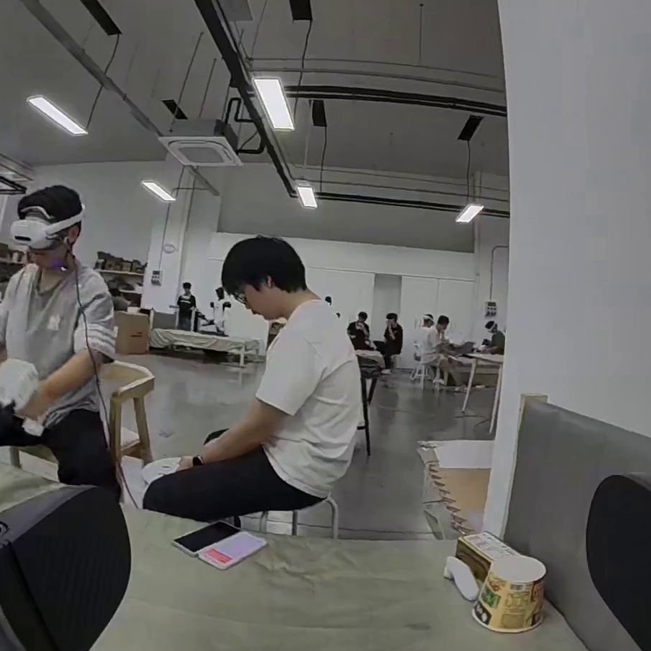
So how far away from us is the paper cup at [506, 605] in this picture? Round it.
The paper cup at [506, 605] sits about 52 cm away.

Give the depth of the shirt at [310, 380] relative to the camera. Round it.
About 102 cm from the camera.

